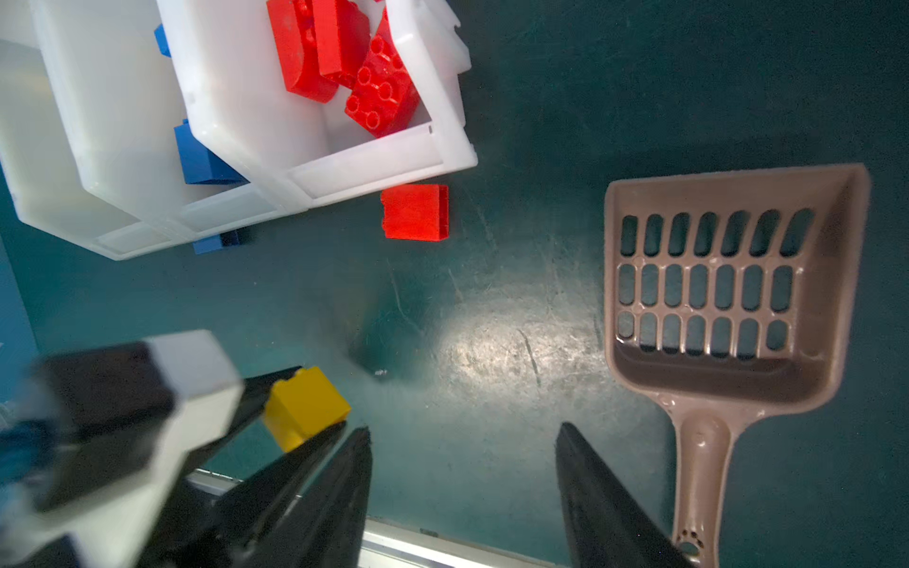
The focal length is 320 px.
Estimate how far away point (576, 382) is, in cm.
19.3
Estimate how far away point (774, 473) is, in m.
0.163
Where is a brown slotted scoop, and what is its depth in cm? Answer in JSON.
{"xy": [734, 251], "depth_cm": 15.3}
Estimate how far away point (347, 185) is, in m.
0.187
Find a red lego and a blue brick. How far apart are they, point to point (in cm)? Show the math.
Red lego: at (414, 219), depth ≈ 19.8 cm
Blue brick: at (206, 168), depth ≈ 22.9 cm
Gap in the image plane ≈ 15.8 cm
Depth gap = 22.9 - 19.8 = 3.1 cm
Distance = √(gap in the image plane² + depth gap²) = √(15.8² + 3.1²) = 16.1 cm
